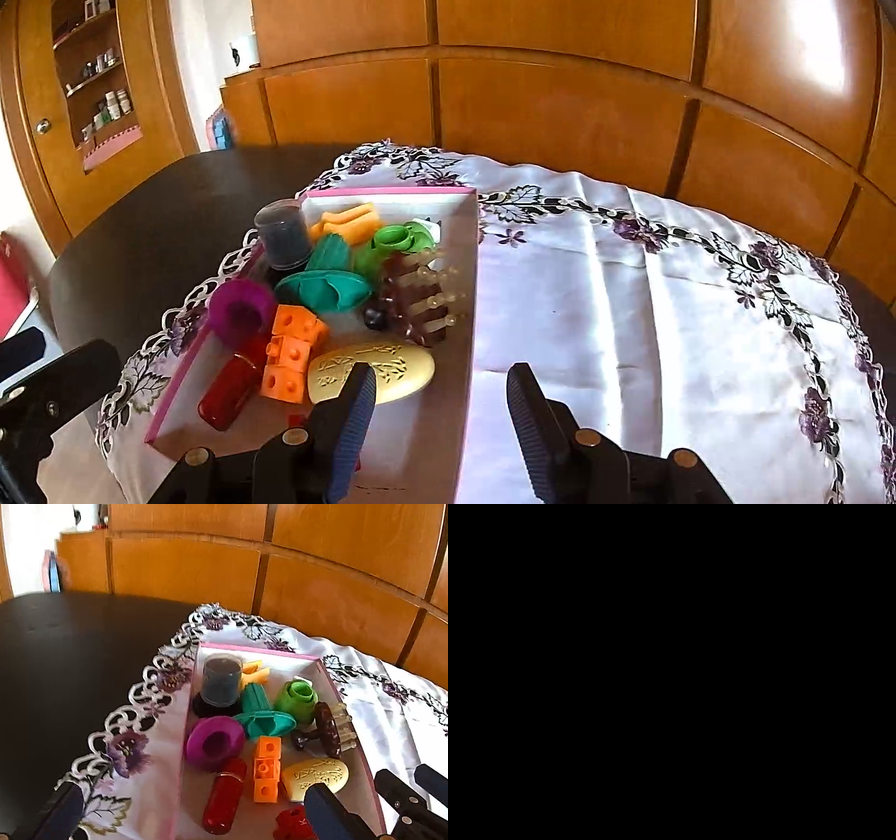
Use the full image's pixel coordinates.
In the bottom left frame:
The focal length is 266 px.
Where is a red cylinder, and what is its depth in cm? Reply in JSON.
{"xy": [223, 801], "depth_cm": 20.8}
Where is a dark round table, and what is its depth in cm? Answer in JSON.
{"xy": [23, 672], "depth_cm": 37.2}
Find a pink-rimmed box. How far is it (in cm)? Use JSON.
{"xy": [368, 784], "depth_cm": 22.0}
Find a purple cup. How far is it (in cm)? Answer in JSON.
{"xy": [215, 741], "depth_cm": 25.0}
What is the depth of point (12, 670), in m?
0.38
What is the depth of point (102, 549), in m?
0.59
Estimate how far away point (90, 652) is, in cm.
41.5
